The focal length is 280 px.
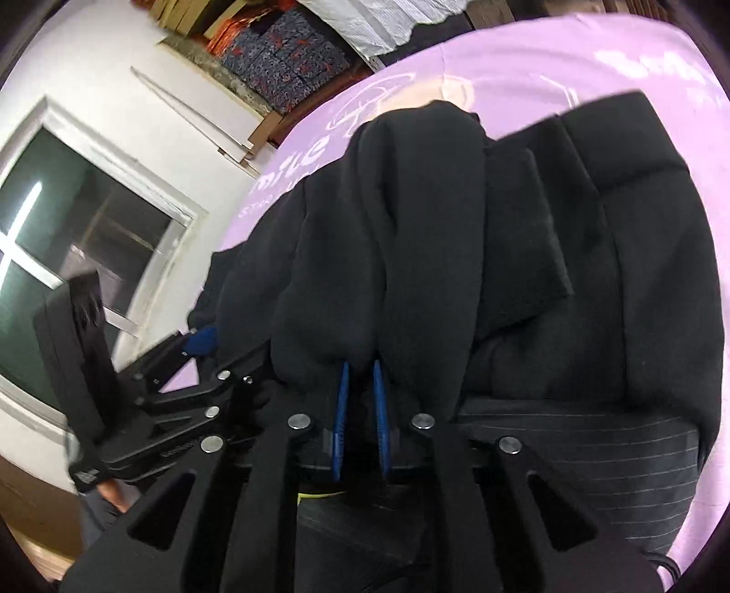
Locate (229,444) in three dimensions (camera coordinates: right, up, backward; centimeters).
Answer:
(-3.9, -4.2, -6.6)

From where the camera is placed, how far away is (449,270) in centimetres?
9.7

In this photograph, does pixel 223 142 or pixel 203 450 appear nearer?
pixel 203 450

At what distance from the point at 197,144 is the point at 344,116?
1037 millimetres

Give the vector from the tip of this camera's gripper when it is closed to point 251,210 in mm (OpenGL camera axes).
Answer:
(-189, 182, -293)

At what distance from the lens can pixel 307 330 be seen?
0.381ft

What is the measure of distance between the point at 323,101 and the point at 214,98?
0.559 m

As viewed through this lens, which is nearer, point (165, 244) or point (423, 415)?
point (423, 415)

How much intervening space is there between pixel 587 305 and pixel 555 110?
6.67 inches

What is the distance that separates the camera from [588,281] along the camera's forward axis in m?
0.079

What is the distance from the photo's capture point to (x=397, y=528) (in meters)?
0.087

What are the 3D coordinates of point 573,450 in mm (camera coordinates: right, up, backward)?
(71, -52, -64)

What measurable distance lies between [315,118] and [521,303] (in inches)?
21.84

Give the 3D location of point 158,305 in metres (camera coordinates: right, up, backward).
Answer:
(-0.826, -0.030, -0.902)

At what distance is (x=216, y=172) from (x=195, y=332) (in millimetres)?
1210

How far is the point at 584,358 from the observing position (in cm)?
7.4

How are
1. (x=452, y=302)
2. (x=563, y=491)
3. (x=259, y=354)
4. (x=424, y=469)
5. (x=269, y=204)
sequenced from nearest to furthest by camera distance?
1. (x=563, y=491)
2. (x=424, y=469)
3. (x=452, y=302)
4. (x=259, y=354)
5. (x=269, y=204)

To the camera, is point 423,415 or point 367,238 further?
point 367,238

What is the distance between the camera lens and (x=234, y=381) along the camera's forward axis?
0.122 meters

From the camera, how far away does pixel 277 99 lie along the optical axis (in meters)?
1.132

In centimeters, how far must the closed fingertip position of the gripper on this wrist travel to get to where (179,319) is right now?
113.7

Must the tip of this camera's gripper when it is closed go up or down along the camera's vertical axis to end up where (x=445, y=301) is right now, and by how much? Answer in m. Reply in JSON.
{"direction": "up", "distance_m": 0.035}

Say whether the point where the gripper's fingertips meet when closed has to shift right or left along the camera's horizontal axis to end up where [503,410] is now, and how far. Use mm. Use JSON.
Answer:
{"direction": "right", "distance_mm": 49}

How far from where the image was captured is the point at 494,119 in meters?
0.173

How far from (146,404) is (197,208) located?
1.215m

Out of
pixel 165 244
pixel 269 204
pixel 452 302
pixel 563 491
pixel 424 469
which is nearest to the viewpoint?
pixel 563 491

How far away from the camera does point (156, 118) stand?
0.783 meters
